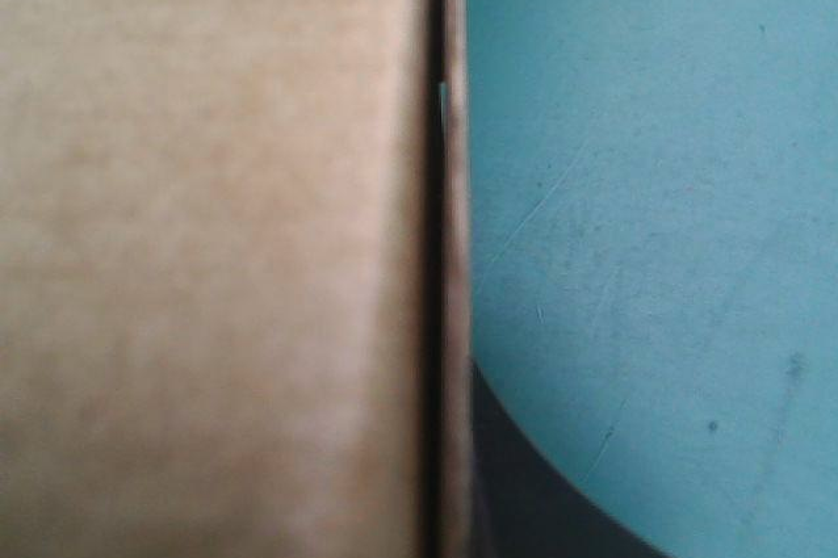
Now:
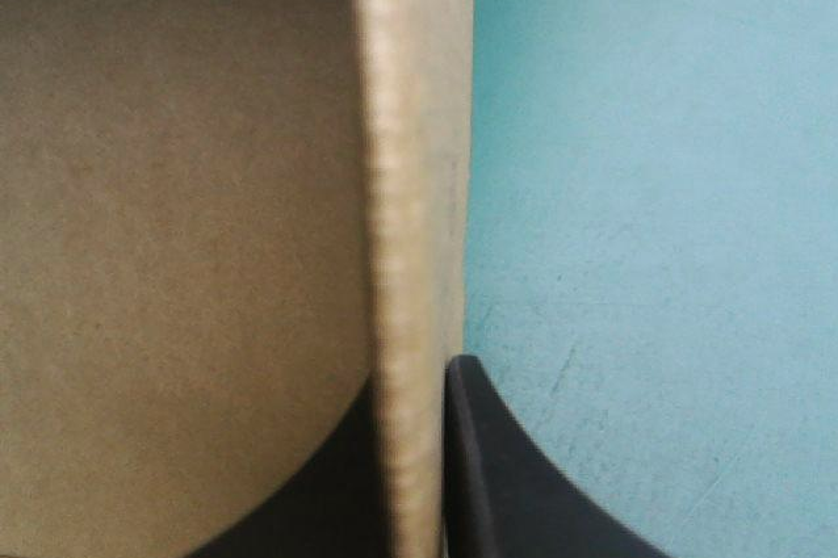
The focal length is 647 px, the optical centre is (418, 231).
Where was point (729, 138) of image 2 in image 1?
out of view
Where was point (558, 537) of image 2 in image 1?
on the gripper
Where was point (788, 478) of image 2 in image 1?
[585, 185]
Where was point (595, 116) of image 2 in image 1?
out of view
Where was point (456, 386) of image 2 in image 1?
on the gripper
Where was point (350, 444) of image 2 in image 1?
on the gripper
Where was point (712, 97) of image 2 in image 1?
out of view
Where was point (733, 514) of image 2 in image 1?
[525, 228]
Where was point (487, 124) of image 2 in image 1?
out of view
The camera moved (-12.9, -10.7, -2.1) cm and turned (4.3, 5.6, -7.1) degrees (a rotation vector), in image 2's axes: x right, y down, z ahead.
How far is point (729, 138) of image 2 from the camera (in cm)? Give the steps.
Same point in image 1: out of view, so can't triangulate
Depth ≈ 37.4 cm
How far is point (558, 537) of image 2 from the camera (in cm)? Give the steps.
Same point in image 1: it moves with the camera, so can't triangulate
Depth ≈ 6.7 cm
